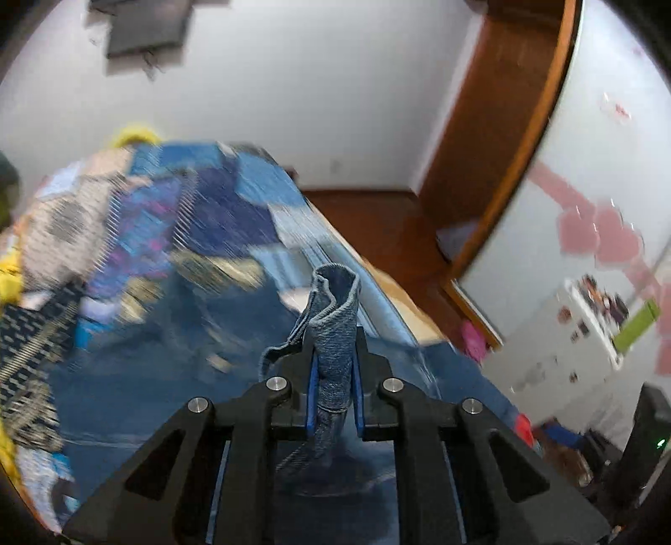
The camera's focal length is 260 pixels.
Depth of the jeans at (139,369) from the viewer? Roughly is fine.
20 cm

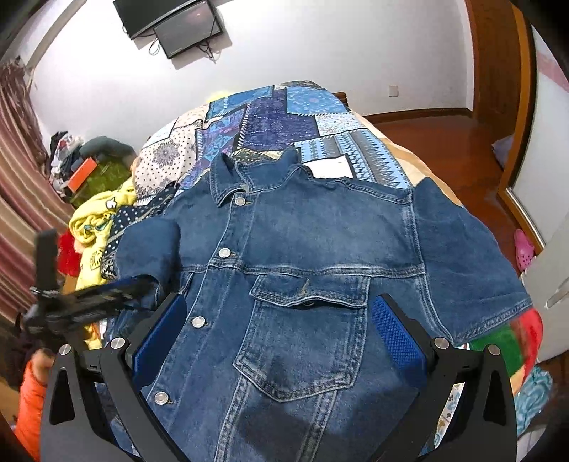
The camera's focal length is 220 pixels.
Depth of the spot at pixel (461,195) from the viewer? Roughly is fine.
85 cm

